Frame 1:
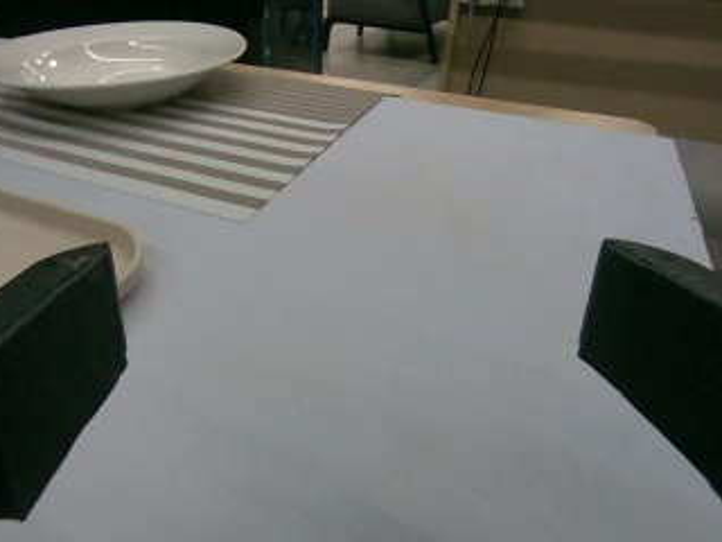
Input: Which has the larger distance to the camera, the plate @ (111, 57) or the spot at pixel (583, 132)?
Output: plate @ (111, 57)
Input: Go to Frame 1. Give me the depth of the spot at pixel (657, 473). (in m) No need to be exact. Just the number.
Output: 0.15
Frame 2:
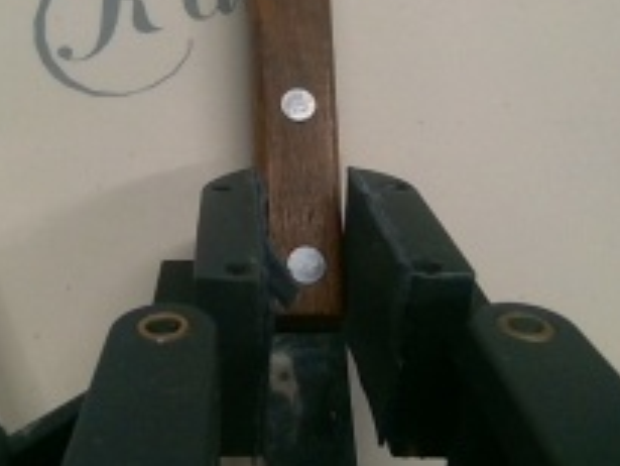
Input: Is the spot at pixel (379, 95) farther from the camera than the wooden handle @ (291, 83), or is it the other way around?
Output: spot at pixel (379, 95)
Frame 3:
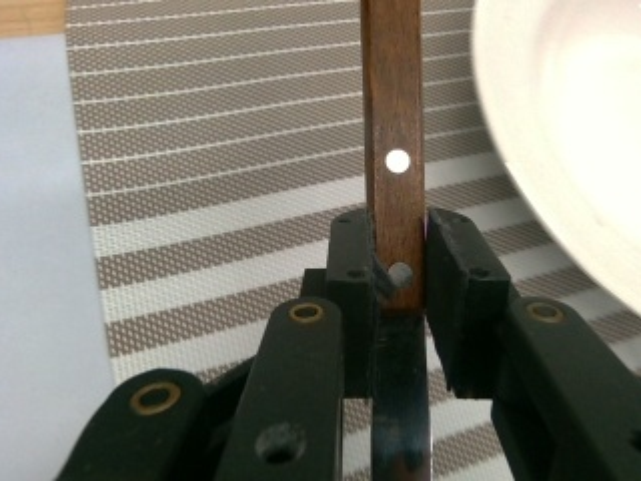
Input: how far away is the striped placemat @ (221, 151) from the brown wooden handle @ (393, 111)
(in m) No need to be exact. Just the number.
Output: 0.09
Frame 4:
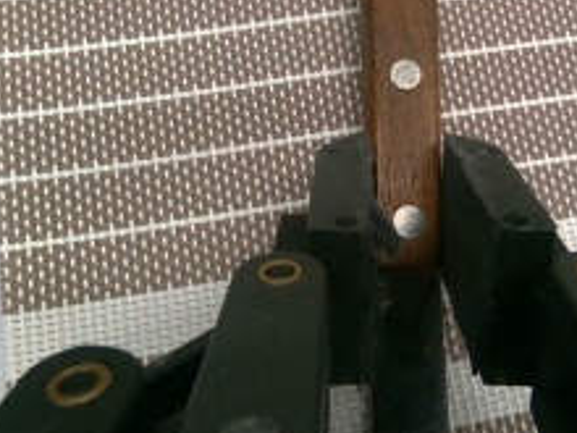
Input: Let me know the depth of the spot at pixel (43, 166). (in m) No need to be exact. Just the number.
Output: 0.12
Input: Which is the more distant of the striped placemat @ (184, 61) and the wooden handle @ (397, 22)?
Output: striped placemat
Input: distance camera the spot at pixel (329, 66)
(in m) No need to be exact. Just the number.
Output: 0.12
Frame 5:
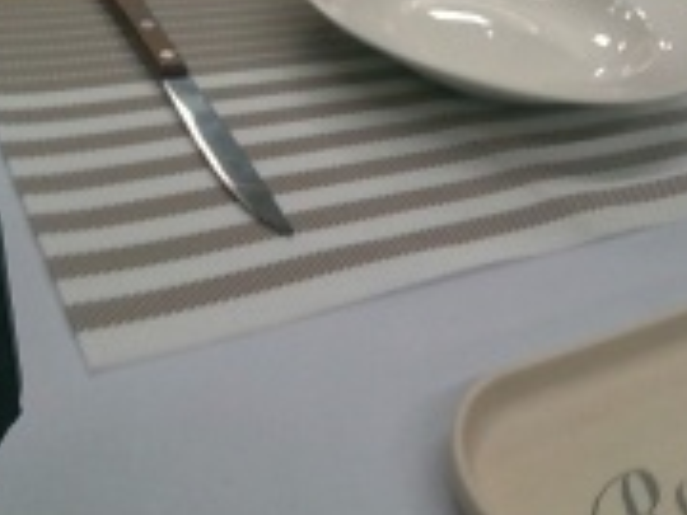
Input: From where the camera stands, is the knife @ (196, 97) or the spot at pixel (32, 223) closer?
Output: spot at pixel (32, 223)
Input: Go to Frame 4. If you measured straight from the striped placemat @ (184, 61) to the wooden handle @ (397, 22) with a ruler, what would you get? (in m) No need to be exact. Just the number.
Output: 0.05
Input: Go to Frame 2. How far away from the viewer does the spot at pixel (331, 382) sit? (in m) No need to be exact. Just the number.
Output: 0.09
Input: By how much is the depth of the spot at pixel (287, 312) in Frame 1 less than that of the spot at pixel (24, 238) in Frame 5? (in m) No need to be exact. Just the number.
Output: 0.06
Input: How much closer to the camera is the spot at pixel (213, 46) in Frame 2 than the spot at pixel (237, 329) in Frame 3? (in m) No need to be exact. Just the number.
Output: 0.03
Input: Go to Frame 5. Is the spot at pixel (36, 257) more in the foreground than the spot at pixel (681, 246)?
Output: yes
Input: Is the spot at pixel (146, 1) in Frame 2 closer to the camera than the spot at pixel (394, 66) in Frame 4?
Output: no
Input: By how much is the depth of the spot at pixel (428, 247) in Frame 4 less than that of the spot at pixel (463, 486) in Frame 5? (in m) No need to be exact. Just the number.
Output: 0.11
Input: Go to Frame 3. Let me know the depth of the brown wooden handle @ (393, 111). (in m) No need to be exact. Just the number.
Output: 0.10
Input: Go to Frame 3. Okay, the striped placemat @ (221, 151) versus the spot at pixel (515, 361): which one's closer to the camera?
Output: spot at pixel (515, 361)
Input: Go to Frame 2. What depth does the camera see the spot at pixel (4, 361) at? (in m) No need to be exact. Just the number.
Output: 0.10
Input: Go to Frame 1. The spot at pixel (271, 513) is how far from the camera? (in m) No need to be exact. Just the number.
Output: 0.13
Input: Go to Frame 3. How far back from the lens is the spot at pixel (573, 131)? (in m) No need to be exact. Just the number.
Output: 0.18
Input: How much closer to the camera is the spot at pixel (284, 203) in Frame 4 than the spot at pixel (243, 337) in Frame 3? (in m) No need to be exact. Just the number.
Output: 0.04
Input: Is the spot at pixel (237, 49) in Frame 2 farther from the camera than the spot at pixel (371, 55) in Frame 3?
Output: yes
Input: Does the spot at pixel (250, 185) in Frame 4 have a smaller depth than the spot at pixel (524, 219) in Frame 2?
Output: yes
